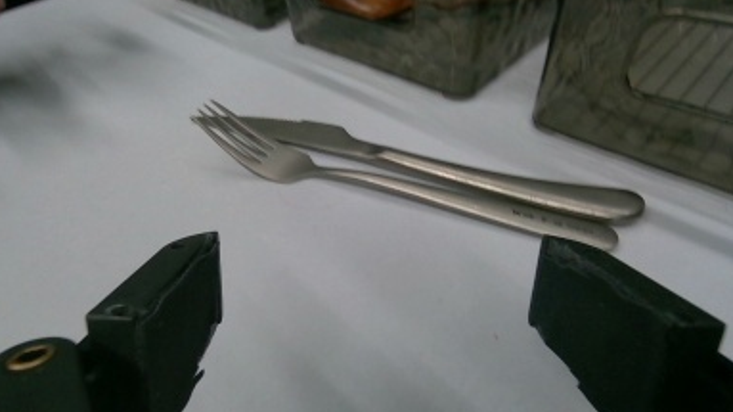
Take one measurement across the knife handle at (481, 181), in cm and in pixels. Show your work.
True span ~ 11.0 cm
Opposite edges: (373, 162), (642, 210)
Span in the image = sqrt((642 - 373)**2 + (210 - 162)**2) = 273 px
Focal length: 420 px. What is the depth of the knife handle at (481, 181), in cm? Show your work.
Distance = focal length * true span / span in the image = 420 * 11.0 / 273 = 16.9 cm
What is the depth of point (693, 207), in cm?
15.8
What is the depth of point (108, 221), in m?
0.202
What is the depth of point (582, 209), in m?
0.161
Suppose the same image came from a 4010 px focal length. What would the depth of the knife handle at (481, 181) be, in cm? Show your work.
Distance = focal length * true span / span in the image = 4010 * 11.0 / 273 = 161.6 cm
